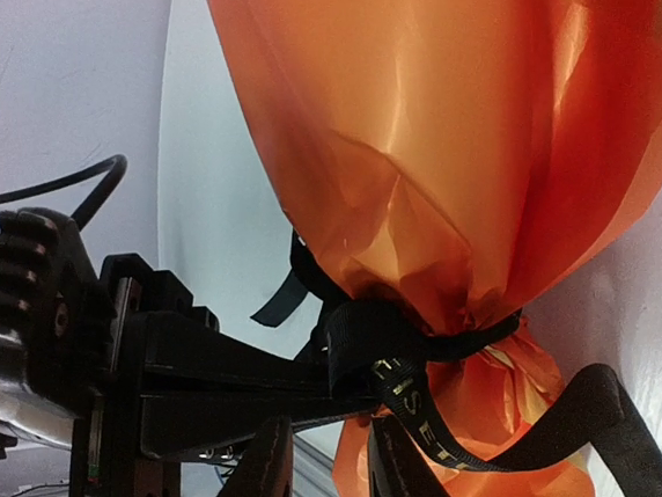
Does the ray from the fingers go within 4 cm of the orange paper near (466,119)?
no

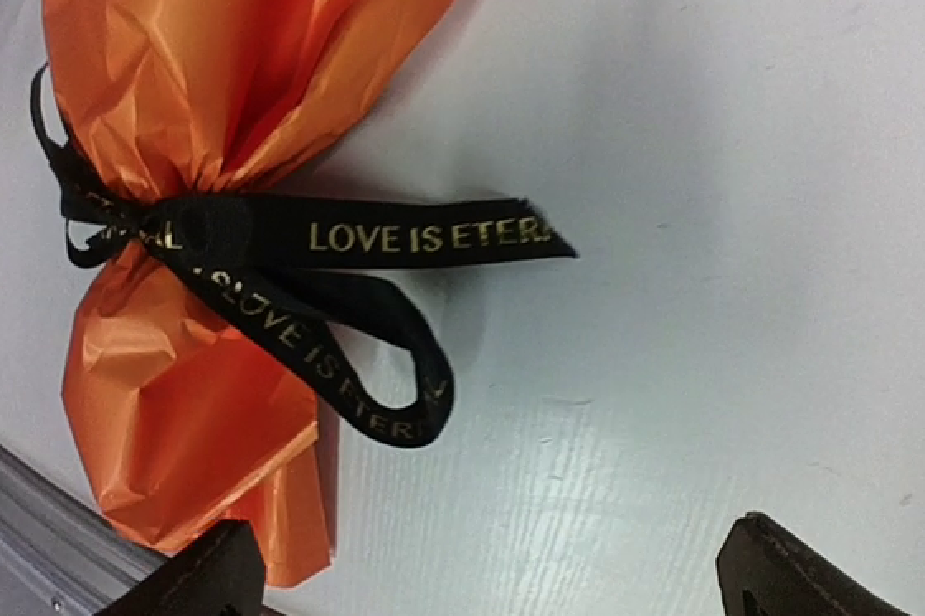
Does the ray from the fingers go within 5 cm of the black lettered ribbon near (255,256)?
no

